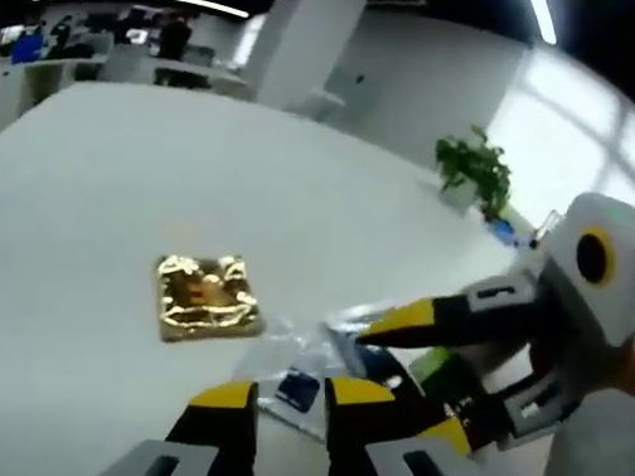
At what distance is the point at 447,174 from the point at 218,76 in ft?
6.61

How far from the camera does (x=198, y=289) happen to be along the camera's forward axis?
159 mm

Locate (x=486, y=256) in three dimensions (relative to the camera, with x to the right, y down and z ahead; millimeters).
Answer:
(461, 41, 621)

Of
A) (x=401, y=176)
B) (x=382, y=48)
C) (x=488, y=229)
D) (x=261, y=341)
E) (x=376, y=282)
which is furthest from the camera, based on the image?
(x=382, y=48)

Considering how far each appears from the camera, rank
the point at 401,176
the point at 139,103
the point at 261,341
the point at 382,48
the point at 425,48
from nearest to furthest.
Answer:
1. the point at 261,341
2. the point at 139,103
3. the point at 401,176
4. the point at 425,48
5. the point at 382,48

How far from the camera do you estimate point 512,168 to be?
189.3 centimetres

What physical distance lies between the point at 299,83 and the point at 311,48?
43.8cm

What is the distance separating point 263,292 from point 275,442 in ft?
0.34

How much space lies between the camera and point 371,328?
156 mm

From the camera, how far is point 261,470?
87 millimetres

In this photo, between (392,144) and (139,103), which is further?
(392,144)

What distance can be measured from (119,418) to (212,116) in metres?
0.60

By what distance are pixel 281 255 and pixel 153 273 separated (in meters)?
0.11

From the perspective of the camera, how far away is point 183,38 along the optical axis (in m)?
2.39

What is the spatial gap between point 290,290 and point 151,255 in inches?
4.18

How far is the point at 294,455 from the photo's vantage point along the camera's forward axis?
0.10 m

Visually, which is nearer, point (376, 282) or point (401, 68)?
point (376, 282)

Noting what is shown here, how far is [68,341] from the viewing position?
8.5cm

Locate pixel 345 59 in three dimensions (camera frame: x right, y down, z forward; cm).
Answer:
(44.7, -245.4, 309.3)

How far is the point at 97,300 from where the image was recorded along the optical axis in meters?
0.11

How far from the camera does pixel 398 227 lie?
16.82 inches

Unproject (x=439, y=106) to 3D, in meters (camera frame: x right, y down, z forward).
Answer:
(1.283, -1.371, 2.342)

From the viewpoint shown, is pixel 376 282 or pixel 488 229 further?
pixel 488 229
